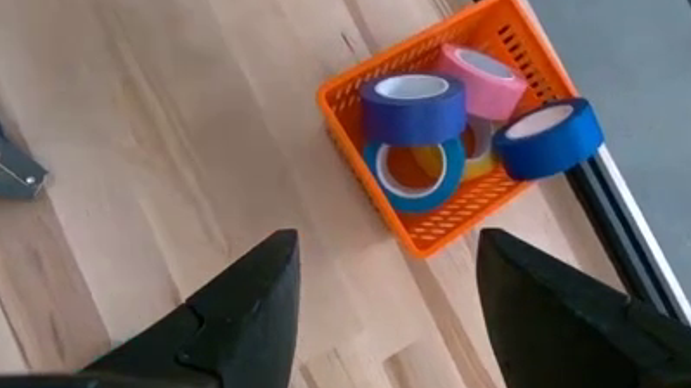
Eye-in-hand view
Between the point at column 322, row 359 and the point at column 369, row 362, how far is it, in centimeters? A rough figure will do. 3 centimeters
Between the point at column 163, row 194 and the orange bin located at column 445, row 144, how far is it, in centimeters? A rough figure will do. 17 centimeters
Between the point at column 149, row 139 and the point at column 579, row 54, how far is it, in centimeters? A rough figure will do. 140 centimeters
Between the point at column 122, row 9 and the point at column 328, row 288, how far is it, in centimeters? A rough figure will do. 22 centimeters
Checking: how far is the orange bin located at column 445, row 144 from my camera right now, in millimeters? 326 millimeters
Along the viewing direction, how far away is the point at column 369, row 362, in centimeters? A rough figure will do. 35 centimeters
